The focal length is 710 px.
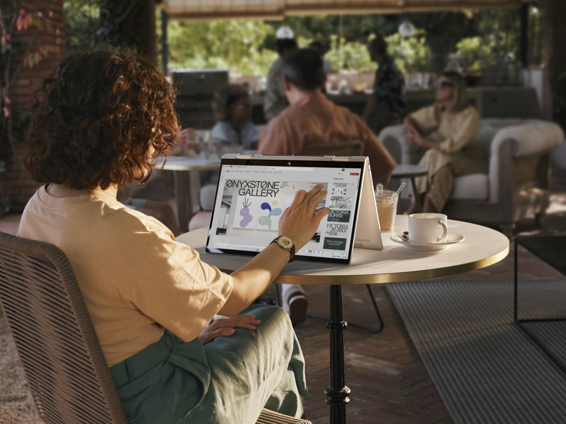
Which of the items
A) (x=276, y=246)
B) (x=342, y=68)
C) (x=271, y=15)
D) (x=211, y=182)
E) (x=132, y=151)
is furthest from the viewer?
(x=342, y=68)

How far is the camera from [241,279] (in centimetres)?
154

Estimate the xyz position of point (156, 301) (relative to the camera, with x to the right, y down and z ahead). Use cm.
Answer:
(-24, 17, 134)

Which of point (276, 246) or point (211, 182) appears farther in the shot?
point (211, 182)

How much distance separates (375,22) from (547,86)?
7535mm

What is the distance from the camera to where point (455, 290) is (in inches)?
159

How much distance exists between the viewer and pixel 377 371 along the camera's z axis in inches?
113

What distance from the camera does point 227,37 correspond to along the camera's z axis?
755 inches

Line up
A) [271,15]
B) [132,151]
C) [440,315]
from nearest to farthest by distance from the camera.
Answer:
[132,151]
[440,315]
[271,15]

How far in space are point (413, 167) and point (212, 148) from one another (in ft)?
4.35

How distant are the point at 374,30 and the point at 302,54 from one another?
1512 centimetres

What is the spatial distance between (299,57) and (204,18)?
649 cm

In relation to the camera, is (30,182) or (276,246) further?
(30,182)

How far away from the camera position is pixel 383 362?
9.74 feet

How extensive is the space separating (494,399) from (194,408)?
1.50m

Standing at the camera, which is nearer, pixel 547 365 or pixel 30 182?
pixel 547 365

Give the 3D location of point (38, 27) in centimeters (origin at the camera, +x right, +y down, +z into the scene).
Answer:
(-177, -134, 510)

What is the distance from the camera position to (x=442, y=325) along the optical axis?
11.2ft

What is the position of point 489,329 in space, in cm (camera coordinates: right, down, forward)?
(97, 55, 335)

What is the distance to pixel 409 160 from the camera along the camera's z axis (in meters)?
5.96

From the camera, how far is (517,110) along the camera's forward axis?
39.3 feet

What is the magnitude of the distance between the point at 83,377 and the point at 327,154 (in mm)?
2337

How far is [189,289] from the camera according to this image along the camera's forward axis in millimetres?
1368
